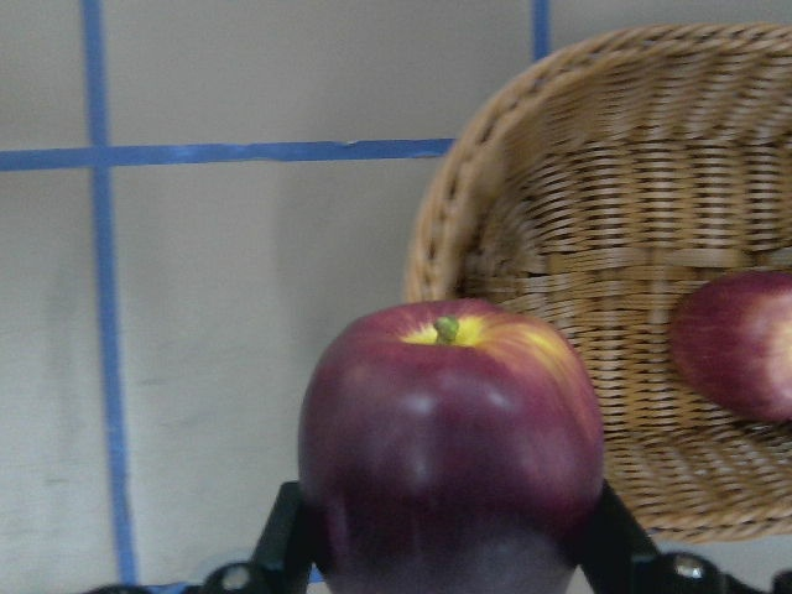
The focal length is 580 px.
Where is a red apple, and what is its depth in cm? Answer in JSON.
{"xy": [452, 421], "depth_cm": 11.8}
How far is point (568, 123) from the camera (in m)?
0.29
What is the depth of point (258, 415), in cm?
31.8
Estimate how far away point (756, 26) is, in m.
0.26
